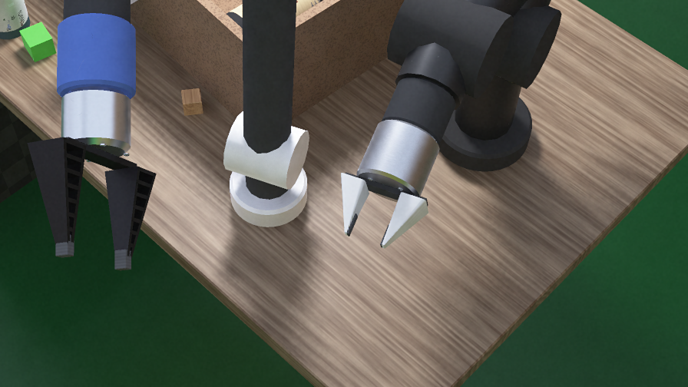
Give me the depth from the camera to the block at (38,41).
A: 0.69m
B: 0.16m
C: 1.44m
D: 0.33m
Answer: C: 1.44m
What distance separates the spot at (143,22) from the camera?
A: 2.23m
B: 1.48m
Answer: B: 1.48m
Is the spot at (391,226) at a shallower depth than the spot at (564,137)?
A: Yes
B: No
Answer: A: Yes
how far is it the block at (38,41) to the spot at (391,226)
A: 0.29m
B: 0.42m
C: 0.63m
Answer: C: 0.63m
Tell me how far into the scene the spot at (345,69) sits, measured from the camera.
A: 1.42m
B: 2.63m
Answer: A: 1.42m
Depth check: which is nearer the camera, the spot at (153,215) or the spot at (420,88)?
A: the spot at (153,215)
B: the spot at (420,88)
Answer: B: the spot at (420,88)
